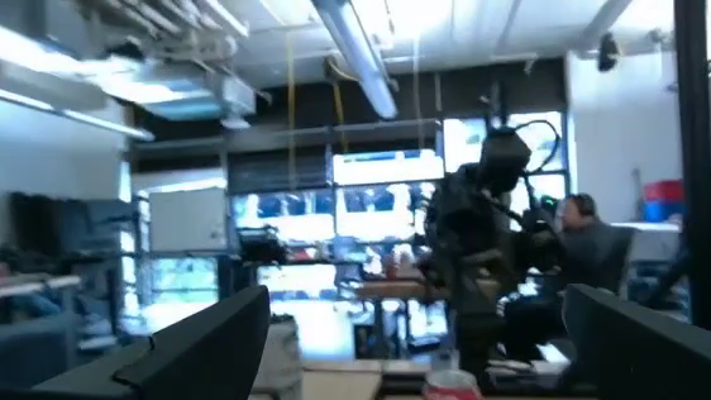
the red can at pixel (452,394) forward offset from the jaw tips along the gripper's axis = 0.263 metres
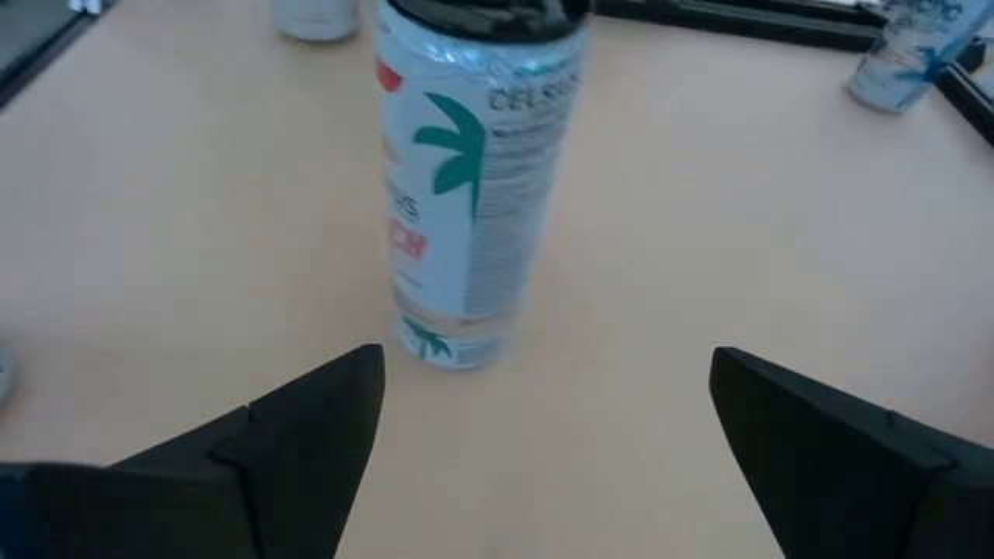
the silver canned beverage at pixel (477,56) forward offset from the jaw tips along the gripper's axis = 0.031 metres
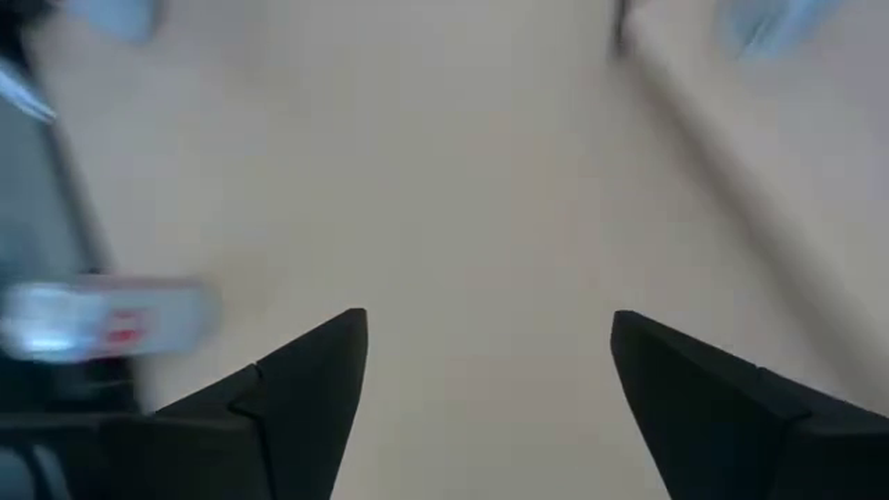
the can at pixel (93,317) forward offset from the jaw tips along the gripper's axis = 0.178 metres
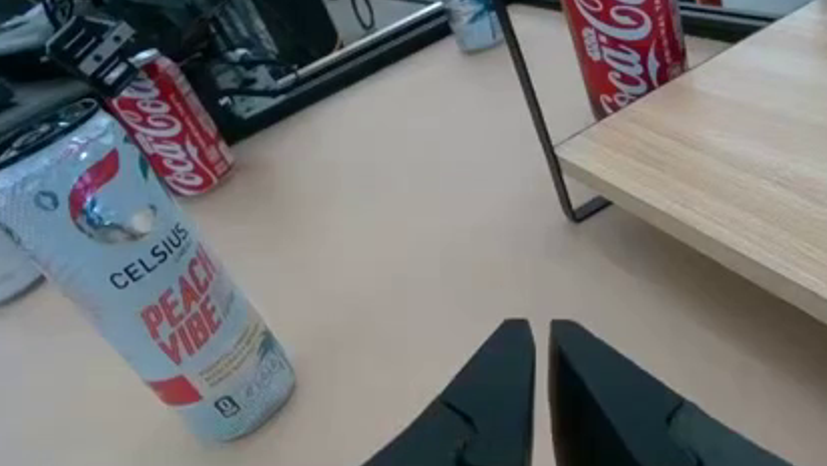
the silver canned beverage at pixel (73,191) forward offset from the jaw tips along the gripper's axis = 0.130 metres
